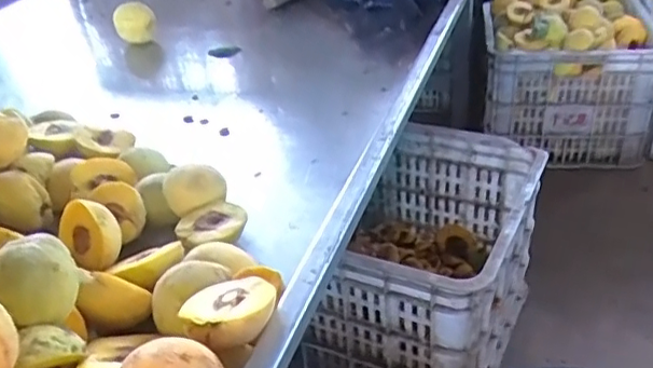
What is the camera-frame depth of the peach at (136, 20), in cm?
109.6
